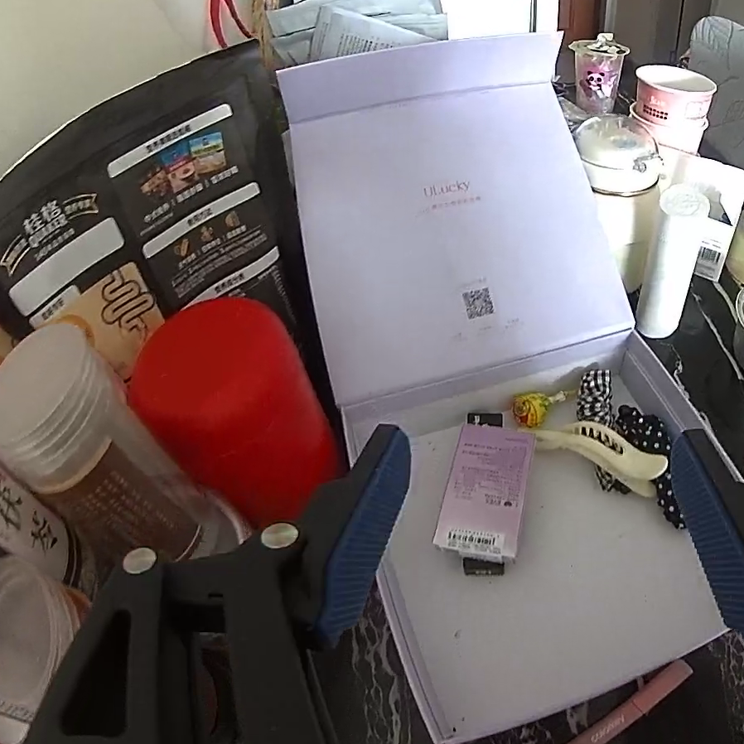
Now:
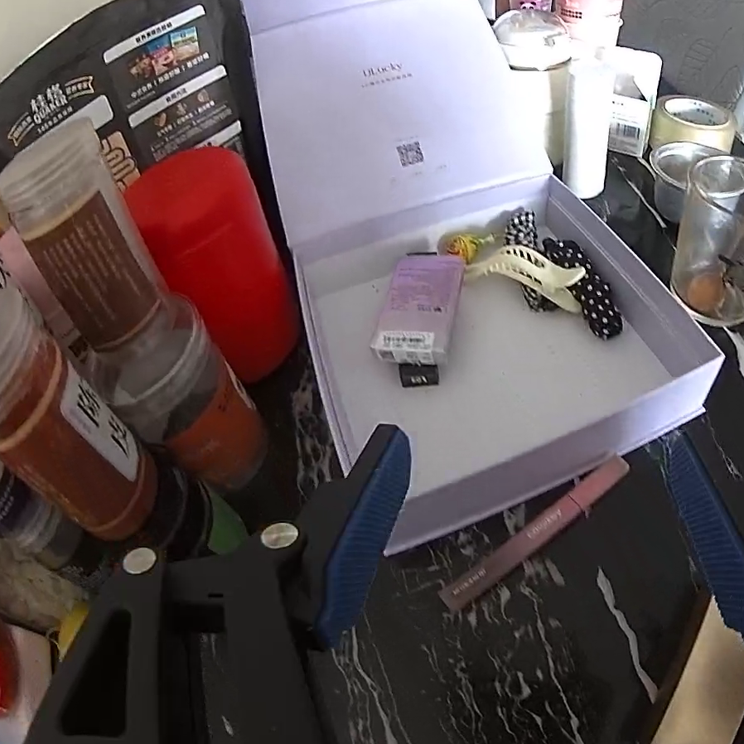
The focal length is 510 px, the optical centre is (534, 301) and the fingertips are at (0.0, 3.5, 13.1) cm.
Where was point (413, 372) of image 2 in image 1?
[478, 566]
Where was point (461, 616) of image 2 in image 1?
out of view
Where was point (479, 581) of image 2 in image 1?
out of view
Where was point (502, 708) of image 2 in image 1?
out of view
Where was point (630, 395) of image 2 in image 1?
[698, 593]
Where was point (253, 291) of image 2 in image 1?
[296, 471]
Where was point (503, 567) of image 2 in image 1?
out of view
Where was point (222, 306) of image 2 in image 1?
[261, 496]
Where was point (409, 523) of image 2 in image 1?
[471, 718]
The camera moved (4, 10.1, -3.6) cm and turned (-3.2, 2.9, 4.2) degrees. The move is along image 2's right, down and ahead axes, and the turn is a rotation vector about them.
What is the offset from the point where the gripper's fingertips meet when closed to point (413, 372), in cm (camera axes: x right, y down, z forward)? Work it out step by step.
Match in image 1: (478, 566)
Lens distortion: too large to triangulate
Depth ≈ 31.7 cm
Right of the camera ≈ -7.8 cm
Down from the camera ≈ 4.5 cm
Offset = (right, down, depth) − fingertips = (-7.8, 4.5, 31.7) − (0.0, 3.5, 13.1) = (-7.8, 1.0, 18.6) cm
Between the fingers? no
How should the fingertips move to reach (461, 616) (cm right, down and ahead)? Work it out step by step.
Match in image 1: out of view, so can't triangulate
Depth ≈ 22.8 cm
Right of the camera ≈ -3.8 cm
Down from the camera ≈ 16.5 cm
Offset = (right, down, depth) − fingertips = (-3.8, 16.5, 22.8) − (0.0, 3.5, 13.1) = (-3.8, 13.0, 9.7) cm
Between the fingers? no
